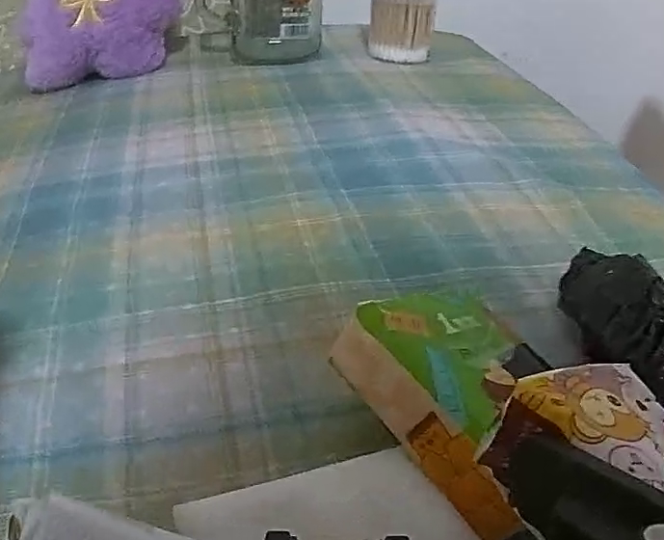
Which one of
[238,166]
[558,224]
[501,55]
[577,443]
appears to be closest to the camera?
[577,443]

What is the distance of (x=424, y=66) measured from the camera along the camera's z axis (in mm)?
487

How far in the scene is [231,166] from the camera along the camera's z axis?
316 millimetres

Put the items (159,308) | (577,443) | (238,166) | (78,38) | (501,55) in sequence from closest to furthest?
(577,443) → (159,308) → (238,166) → (78,38) → (501,55)

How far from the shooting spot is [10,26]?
1.629ft

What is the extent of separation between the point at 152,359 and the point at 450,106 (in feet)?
0.96

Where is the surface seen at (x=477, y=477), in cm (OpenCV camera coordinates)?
(3.4, 4.7, 12.9)

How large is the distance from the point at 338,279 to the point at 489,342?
84 mm

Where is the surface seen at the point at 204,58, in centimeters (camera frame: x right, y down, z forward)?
(-10.9, -19.1, 49.5)

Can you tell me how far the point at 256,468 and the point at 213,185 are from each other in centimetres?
17.3

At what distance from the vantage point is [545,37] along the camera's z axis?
632mm

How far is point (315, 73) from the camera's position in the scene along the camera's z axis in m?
0.45

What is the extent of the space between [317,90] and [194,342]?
0.27m

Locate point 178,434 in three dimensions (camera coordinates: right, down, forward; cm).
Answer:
(-4.8, 4.9, 17.3)

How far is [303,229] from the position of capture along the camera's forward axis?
266 mm

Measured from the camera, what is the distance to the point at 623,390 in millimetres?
122

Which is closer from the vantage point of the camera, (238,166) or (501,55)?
(238,166)

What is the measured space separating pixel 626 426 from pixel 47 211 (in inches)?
10.96

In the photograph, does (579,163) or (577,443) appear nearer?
(577,443)

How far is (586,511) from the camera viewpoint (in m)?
0.09

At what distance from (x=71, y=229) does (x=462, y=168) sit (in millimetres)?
207

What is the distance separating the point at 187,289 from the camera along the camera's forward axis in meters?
0.23

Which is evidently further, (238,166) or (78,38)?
(78,38)
